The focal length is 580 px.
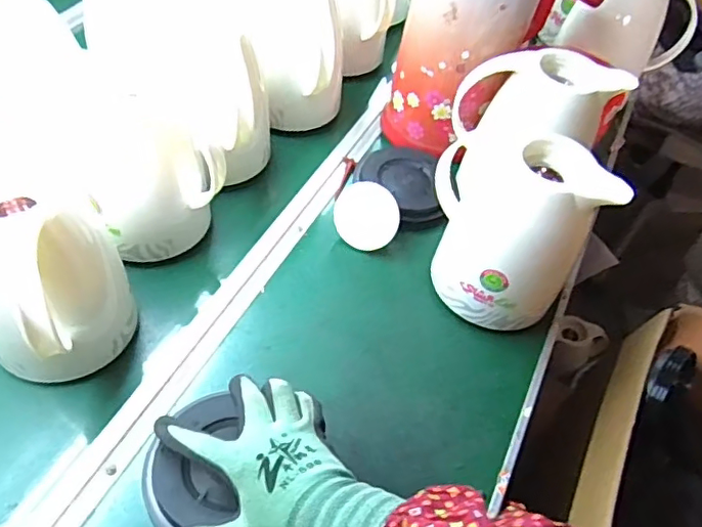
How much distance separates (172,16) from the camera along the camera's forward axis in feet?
2.71

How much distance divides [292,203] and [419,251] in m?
0.19

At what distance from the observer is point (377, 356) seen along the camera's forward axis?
675 mm

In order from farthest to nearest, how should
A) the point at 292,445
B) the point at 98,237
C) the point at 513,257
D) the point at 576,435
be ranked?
the point at 576,435
the point at 513,257
the point at 98,237
the point at 292,445

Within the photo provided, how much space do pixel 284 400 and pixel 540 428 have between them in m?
0.74

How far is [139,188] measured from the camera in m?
0.65

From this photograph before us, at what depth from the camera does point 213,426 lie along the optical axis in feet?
1.57

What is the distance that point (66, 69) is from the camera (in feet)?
2.39

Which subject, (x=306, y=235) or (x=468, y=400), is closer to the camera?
(x=468, y=400)

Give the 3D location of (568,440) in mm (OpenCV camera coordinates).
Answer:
(364, 298, 970)

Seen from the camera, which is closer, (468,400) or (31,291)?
(31,291)

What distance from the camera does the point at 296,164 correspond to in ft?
2.95

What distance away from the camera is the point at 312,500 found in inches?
15.54

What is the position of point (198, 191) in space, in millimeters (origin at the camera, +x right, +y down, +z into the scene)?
(-180, -83, 683)

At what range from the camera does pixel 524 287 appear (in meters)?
0.66

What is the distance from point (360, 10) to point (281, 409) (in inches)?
27.86

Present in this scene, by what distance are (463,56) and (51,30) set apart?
517 millimetres

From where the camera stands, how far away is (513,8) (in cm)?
77.6

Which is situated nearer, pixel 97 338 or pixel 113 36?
pixel 97 338

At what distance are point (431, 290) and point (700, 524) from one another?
1.606 ft

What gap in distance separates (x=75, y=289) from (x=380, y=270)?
1.233 ft

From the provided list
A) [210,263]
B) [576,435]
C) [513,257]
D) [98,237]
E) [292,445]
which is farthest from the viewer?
[576,435]

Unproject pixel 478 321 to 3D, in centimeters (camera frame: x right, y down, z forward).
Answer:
(15.4, 7.1, 70.6)
